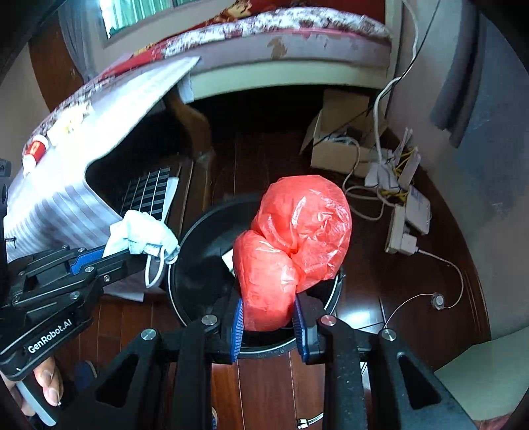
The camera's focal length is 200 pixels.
(1) Could you tell me the width of the red plastic bag at column 267, row 275 in cm? Leave out the unit.
Solution: 2.8
(2) What does the red plastic bag at column 267, row 275 measure lengthwise in cm? Leave out the unit.
Solution: 5.0
(3) What's the distance to the blue face mask from the camera position in cm? Leave out the unit.
Solution: 10.6
(4) I'm wondering how far the blue face mask at column 140, row 233 is from the red plastic bag at column 267, row 275. I need it in cm. Leave out the unit.
Solution: 7.9
(5) Compute the depth of the red plastic bag at column 267, row 275 in camera coordinates. I need it in cm. Leave out the unit.
Solution: 9.3
